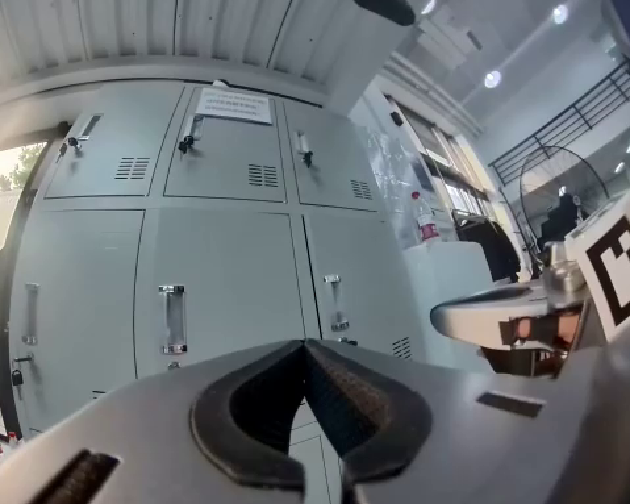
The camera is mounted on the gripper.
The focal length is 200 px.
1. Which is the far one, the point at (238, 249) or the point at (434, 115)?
point at (434, 115)
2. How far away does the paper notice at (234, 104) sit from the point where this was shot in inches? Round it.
19
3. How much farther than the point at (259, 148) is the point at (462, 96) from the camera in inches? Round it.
112
